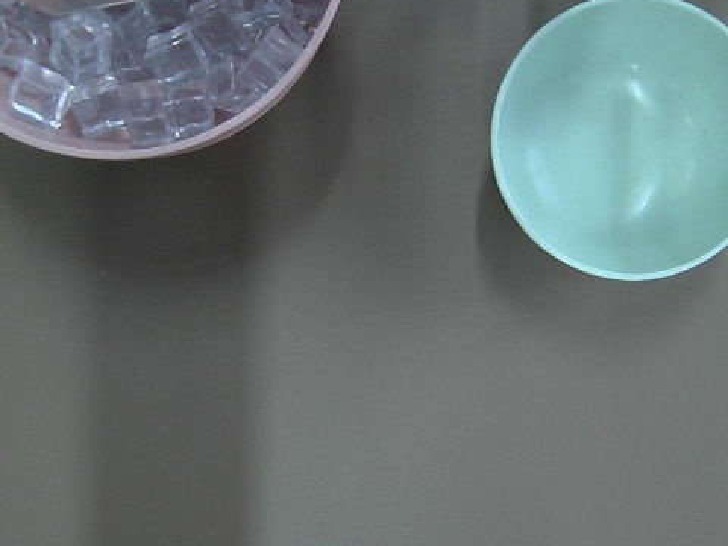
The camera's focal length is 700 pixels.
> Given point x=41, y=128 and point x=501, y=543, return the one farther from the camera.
point x=501, y=543
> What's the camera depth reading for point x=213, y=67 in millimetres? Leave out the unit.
336
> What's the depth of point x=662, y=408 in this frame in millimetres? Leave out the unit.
389
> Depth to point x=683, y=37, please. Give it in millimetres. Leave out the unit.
351
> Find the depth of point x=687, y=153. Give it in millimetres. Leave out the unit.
378
